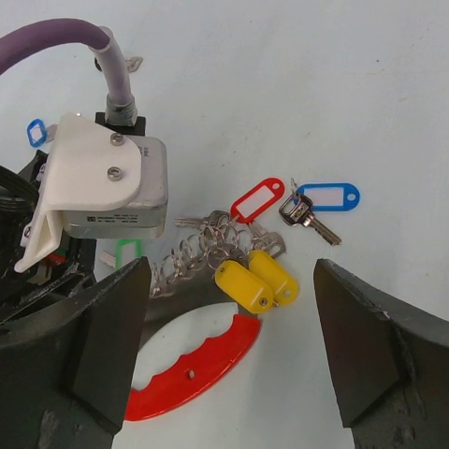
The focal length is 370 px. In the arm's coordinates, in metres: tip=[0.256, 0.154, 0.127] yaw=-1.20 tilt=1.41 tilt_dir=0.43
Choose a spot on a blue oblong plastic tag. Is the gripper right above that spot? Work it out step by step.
Blue oblong plastic tag: at (330, 196)
Spot straight below the gripper: (291, 331)
Error right in the picture ~ 0.038 m
Error up in the picture ~ 0.096 m
Picture right, in the arm's axes = (cos(yaw), sin(yaw)) = (cos(-1.20), sin(-1.20)) = (0.362, -0.932)
Picture up, in the arm's axes = (-sin(yaw), cos(yaw)) = (0.932, 0.362)
Move = error right * picture right + error up * picture up = 0.038 * (0.362, -0.932) + 0.096 * (0.932, 0.362) = (0.103, -0.001) m
Goal = tip + move = (0.256, 0.154) + (0.103, -0.001) = (0.359, 0.153) m
Distance to move = sqrt(0.103**2 + (-0.001)**2) = 0.103 m
Lined up (within 0.02 m)? 0.103 >= 0.02, so no
